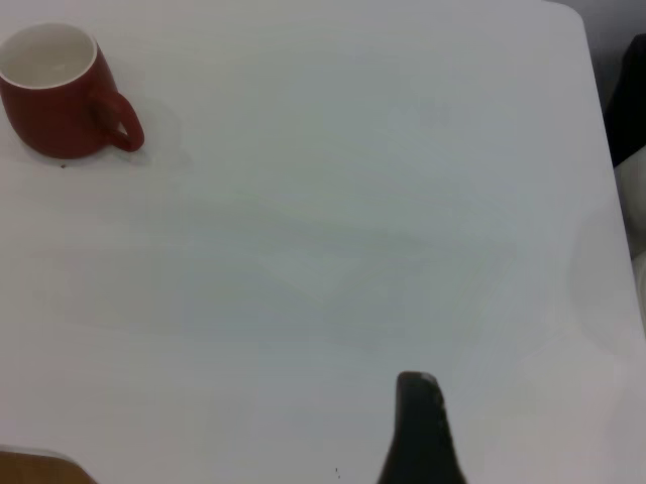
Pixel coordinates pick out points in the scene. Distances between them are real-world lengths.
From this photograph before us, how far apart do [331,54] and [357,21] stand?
59 millimetres

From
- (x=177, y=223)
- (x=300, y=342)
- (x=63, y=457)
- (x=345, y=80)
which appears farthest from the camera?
(x=345, y=80)

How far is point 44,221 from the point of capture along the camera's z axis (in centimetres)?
52.4

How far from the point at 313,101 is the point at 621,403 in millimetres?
381

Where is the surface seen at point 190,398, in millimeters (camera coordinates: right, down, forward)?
(-94, 113, 457)

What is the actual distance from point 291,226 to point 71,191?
19.5cm

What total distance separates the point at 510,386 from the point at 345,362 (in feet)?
0.42

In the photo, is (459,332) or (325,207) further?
(325,207)

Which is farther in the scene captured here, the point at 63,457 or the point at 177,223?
the point at 177,223

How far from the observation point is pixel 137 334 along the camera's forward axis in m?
0.48

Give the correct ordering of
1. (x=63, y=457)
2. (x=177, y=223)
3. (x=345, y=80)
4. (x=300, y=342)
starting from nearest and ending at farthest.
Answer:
(x=63, y=457), (x=300, y=342), (x=177, y=223), (x=345, y=80)

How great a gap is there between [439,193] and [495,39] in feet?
0.72

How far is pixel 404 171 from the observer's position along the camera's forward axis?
0.57m

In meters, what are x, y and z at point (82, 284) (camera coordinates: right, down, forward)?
(-0.189, 0.030, 0.497)

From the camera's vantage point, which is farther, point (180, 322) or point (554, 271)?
point (554, 271)

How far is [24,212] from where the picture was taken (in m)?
0.53

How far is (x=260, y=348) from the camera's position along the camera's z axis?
0.48 m

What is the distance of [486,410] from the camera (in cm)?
46.8

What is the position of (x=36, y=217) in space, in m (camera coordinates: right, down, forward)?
(-0.238, -0.025, 0.525)

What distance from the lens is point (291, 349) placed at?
1.579 feet

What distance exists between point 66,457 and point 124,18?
0.45 m

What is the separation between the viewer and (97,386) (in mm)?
457

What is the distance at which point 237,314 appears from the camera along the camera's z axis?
19.43 inches
